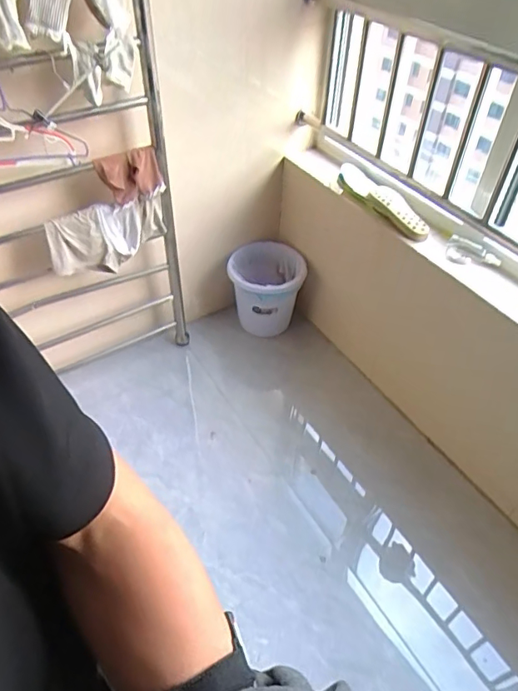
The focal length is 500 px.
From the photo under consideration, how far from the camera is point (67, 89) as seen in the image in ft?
3.553

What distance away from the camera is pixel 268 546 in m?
1.306

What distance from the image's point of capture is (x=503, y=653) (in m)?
1.769

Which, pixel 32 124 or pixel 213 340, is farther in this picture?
pixel 213 340

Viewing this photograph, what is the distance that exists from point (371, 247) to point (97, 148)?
2.652ft

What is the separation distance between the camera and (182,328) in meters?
1.779

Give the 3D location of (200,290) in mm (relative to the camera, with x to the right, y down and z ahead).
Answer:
(-240, -227, 2063)

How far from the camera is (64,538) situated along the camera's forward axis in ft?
0.986

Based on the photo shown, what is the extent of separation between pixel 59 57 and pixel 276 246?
969 millimetres

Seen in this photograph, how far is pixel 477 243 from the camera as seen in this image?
1.277 m

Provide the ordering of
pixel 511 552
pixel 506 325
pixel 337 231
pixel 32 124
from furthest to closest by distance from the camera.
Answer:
pixel 337 231 → pixel 511 552 → pixel 506 325 → pixel 32 124

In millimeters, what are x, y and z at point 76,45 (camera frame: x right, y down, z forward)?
(-392, -644, 1083)

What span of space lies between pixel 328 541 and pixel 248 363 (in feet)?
2.357

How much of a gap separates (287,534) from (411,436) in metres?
0.553

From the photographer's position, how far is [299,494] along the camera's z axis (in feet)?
4.804

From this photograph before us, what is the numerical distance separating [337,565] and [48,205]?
4.045 feet

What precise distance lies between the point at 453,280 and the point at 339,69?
29.49 inches

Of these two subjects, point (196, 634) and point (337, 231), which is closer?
point (196, 634)

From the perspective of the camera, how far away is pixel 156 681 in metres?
0.290

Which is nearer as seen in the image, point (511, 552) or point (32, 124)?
point (32, 124)

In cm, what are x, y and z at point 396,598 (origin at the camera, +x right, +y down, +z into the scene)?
(64.8, 118.8, 237.1)

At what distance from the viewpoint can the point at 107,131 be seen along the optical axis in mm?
1298

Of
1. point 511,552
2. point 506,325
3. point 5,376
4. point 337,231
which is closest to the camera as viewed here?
point 5,376
